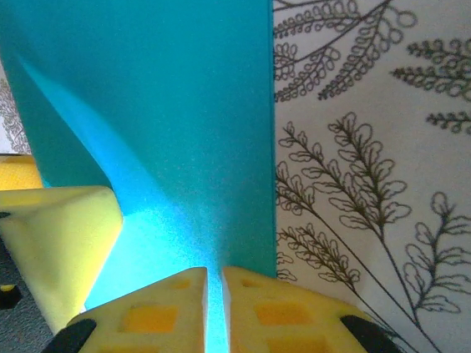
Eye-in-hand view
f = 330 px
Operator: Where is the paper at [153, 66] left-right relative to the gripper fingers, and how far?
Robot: Left: 16 millimetres.
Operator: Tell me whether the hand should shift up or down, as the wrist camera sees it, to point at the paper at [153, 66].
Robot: Up.
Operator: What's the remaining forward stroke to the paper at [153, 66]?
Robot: Roughly 10 millimetres.
